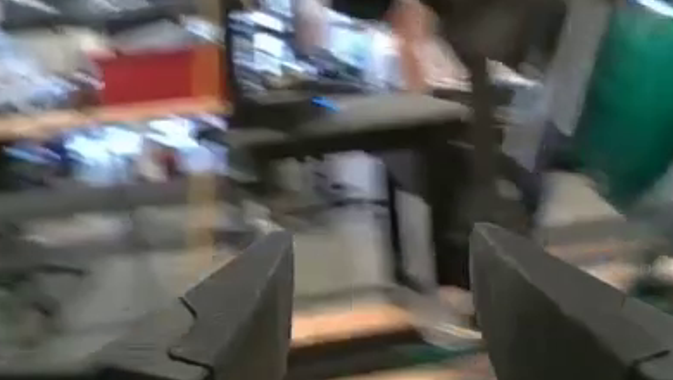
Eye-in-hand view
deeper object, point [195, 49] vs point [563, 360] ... Point [195, 49]
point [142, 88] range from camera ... 191.0 centimeters
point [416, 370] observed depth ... 62.6 centimeters
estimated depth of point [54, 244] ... 242.8 centimeters
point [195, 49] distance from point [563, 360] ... 194.0 centimeters
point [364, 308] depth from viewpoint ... 77.4 centimeters
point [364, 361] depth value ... 63.2 centimeters
